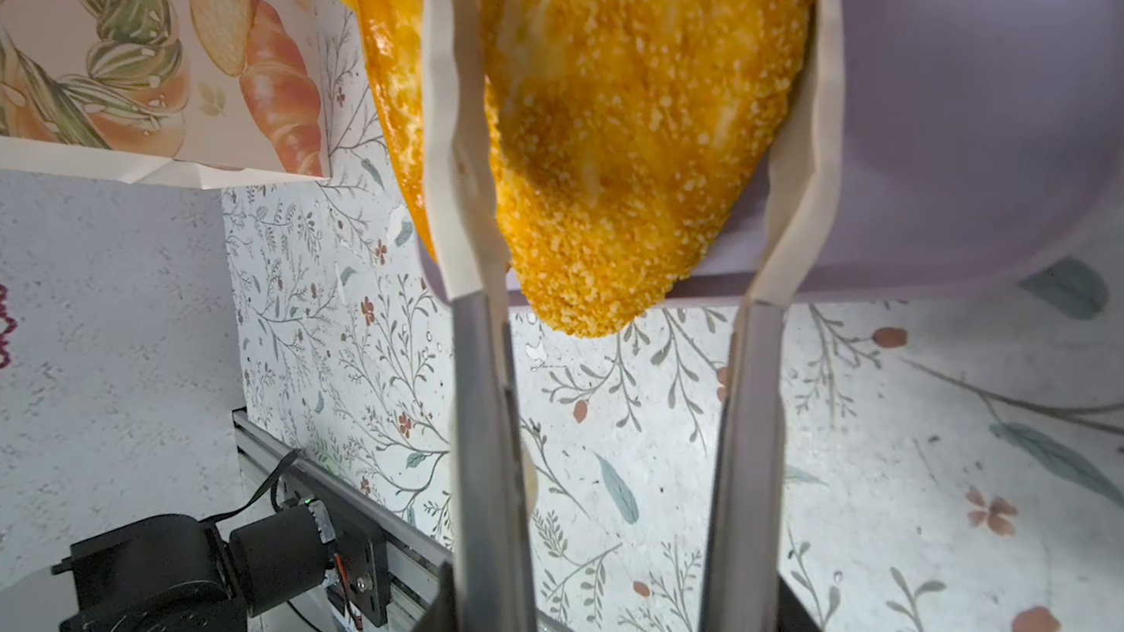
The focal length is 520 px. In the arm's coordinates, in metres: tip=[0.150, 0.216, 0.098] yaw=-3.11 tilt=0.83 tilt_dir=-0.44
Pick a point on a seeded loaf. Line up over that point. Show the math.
Seeded loaf: at (645, 91)
Where the gripper would land: (810, 453)
Error right in the picture ≈ -0.015 m
Error up in the picture ≈ 0.091 m
Picture right, in the arm's axes = (cos(yaw), sin(yaw)) = (cos(-3.11), sin(-3.11)) = (-1.000, -0.032)
Picture up, in the arm's axes = (-sin(yaw), cos(yaw)) = (0.032, -1.000)
Move = error right × picture right + error up × picture up = -0.015 × (-1.000, -0.032) + 0.091 × (0.032, -1.000) = (0.018, -0.091) m
Target = tip + move = (0.150, 0.216) + (0.018, -0.091) = (0.168, 0.125) m
Length of the move = √(0.018² + (-0.091)²) = 0.093 m
Lined up before moving (within 0.02 m)? 0.093 ≥ 0.02, so no
